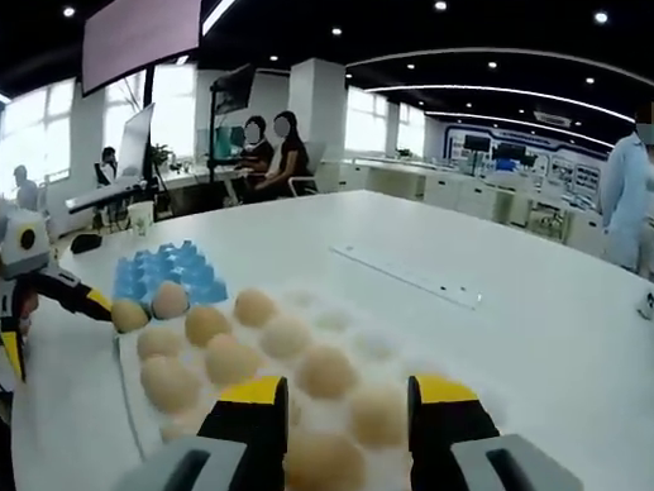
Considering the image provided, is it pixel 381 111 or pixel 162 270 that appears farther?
pixel 381 111

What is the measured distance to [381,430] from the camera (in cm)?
12.6

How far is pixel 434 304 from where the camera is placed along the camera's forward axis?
331 mm

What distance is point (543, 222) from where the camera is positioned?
3777 mm

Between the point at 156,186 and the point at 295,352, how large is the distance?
0.834 meters

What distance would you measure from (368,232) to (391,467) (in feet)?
1.787

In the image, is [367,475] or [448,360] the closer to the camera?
[367,475]

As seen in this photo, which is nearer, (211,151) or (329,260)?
(329,260)

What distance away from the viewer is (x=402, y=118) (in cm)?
565.0

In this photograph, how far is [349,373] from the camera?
0.564ft

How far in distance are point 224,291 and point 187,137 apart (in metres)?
4.678

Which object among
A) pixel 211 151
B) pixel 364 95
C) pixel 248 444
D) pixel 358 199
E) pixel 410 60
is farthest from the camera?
pixel 364 95

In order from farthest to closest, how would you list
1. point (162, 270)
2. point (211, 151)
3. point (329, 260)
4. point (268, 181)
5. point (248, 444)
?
point (268, 181), point (211, 151), point (329, 260), point (162, 270), point (248, 444)

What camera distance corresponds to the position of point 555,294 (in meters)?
0.343

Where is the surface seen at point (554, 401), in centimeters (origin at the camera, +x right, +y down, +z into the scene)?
(21.2, 14.8, 14.8)

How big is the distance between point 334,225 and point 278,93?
16.913ft

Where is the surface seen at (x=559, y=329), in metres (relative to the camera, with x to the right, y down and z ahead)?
(0.319, 0.115, 0.249)

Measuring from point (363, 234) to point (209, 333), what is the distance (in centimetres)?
45.6

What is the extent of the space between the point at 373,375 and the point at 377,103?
6.536 metres

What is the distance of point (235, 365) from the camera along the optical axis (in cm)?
17.0

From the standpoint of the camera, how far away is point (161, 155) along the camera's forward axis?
8.416 ft

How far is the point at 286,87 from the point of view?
187.75 inches

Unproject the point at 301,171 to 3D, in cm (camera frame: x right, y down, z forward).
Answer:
(-23.0, -65.9, 231.3)
